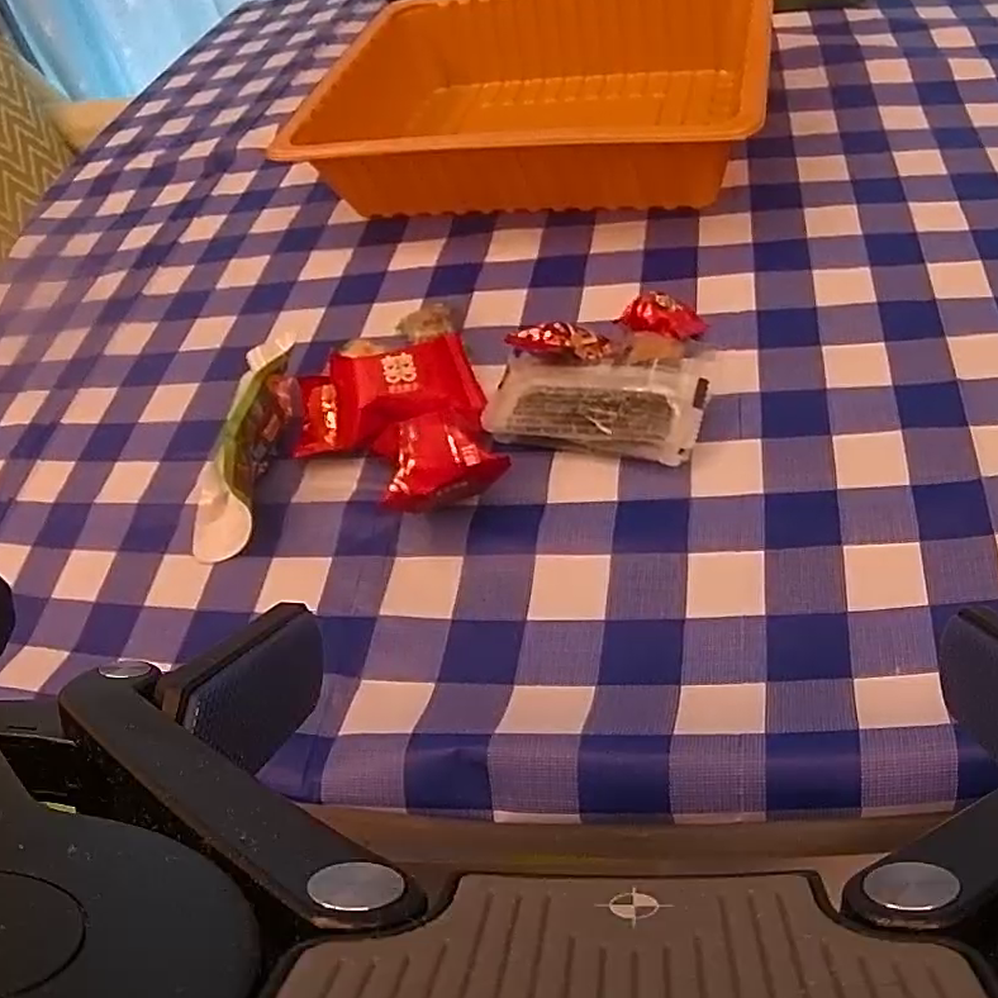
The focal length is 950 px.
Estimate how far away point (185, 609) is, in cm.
34.9
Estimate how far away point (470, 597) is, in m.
0.337
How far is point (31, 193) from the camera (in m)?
1.219
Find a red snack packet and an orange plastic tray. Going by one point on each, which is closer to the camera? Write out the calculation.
Red snack packet: at (651, 313), depth ≈ 41.8 cm
Orange plastic tray: at (609, 90), depth ≈ 60.9 cm
Compare the depths: 41.8 < 60.9
Closer to the camera: red snack packet
